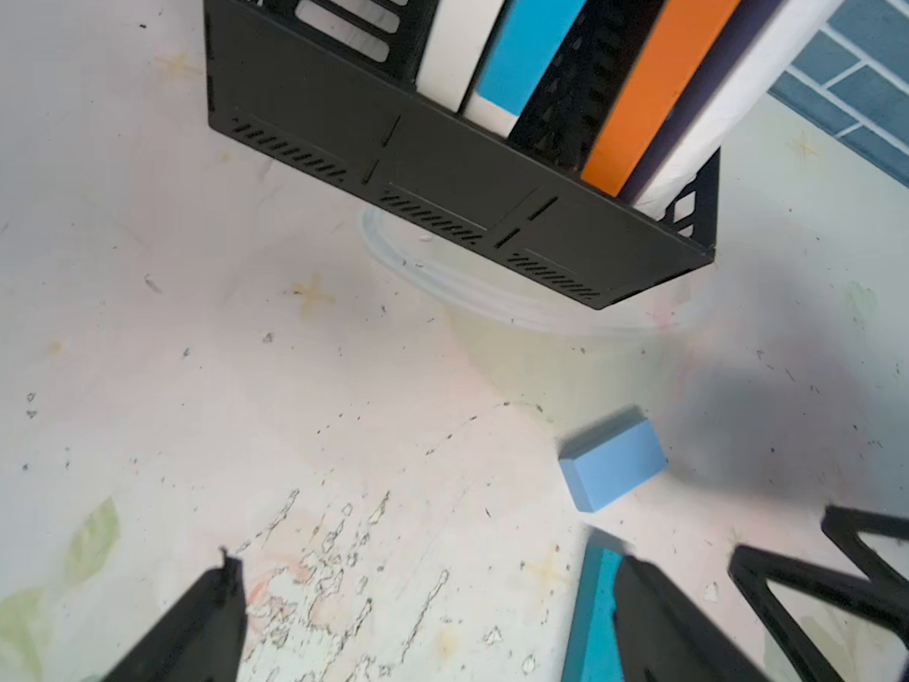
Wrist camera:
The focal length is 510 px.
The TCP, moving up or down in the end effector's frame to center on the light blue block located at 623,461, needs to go 13.3 cm down.
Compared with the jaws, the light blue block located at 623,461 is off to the right.
